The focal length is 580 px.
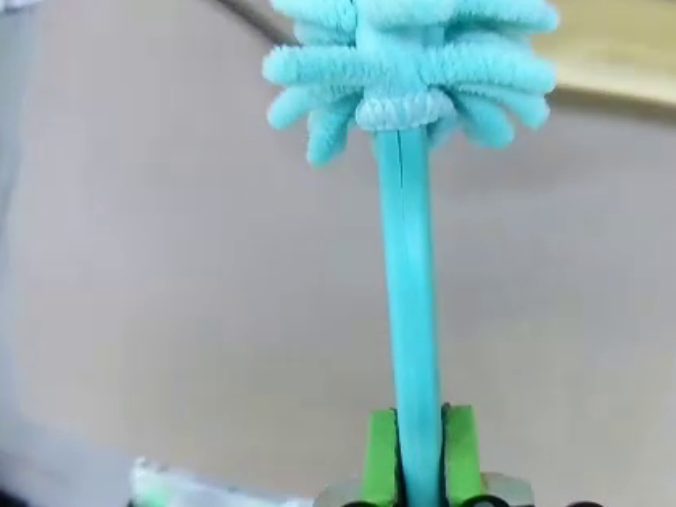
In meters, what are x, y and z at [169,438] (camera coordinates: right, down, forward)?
(-0.184, 0.198, 0.595)

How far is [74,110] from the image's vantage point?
0.59m

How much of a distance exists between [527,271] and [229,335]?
28.9 cm

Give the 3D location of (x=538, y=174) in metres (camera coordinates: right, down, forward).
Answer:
(0.172, -0.069, 0.483)

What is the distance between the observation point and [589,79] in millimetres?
320

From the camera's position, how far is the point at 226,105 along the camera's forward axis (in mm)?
545

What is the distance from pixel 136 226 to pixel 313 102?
0.50 m

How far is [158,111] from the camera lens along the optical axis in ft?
1.85

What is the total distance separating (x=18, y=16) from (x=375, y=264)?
174.6cm

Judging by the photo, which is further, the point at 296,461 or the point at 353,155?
the point at 296,461

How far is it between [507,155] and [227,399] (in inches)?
14.09

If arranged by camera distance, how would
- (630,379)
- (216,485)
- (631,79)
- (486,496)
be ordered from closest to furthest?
(486,496) → (631,79) → (630,379) → (216,485)

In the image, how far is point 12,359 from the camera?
5.640 ft

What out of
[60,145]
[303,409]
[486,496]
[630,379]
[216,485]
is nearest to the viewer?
[486,496]

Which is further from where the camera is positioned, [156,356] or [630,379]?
[156,356]

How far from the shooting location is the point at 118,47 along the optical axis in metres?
0.57

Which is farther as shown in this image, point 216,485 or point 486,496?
point 216,485

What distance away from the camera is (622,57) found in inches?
12.33

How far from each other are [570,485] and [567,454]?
0.111 feet

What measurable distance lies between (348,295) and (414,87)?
0.42 m

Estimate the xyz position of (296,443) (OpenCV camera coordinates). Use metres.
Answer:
(-0.042, 0.187, 0.559)

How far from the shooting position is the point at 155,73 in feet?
1.84

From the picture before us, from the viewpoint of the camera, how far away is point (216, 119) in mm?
549
